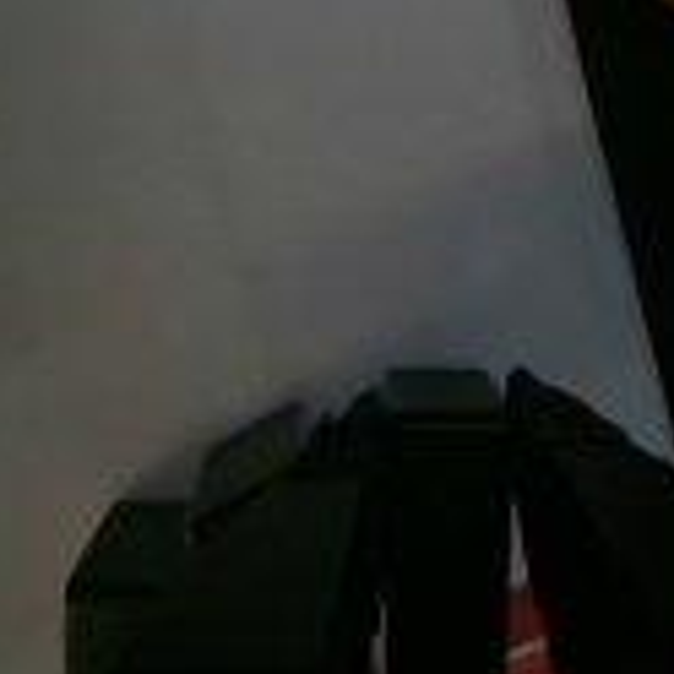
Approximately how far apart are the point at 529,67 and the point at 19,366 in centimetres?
10.9

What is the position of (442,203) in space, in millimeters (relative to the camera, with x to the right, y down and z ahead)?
(21, -20, 169)

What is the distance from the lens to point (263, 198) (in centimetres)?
16.7

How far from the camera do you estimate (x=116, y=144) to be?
0.165 metres

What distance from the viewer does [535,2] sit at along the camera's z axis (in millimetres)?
165

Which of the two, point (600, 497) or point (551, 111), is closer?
point (600, 497)

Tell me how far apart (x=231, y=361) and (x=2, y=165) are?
50 mm

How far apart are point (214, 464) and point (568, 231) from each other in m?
0.079

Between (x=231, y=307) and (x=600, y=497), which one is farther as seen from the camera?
(x=231, y=307)

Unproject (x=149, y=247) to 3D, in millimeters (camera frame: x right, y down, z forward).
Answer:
(-36, -13, 167)

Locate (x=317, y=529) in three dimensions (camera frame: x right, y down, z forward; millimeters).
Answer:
(-2, 17, 98)

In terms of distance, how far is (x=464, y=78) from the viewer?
16.6 cm

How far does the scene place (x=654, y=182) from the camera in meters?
0.171

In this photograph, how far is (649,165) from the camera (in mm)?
170

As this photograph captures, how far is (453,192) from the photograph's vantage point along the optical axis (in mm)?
169

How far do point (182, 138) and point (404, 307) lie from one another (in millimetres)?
50

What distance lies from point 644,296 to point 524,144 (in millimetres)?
35

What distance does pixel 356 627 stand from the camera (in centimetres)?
10.9

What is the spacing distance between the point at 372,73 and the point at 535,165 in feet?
0.117

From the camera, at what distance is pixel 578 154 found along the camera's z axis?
16.9cm

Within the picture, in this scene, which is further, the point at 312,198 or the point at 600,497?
the point at 312,198
